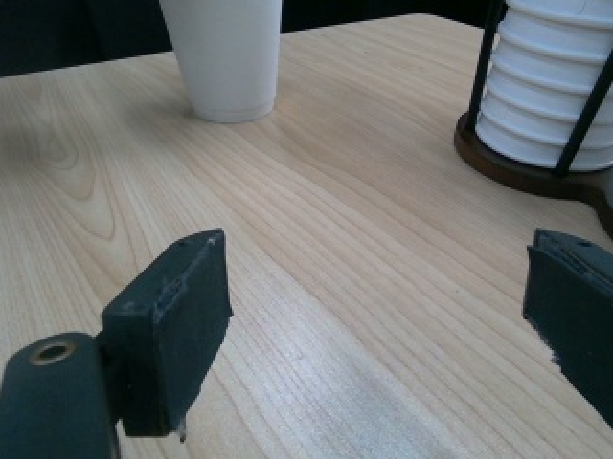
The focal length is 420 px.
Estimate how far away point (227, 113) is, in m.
0.28
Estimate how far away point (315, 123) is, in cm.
29.5
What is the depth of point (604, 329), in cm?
7.1
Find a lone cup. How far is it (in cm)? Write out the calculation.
Position in the image: (225, 46)
Edges: (179, 61), (278, 61)
Apparent size = 278 - 179 = 99 px
Actual size ≈ 6.4 cm
Depth = focal length * actual size / apparent size = 420 * 6.4 / 99 = 27.2 cm
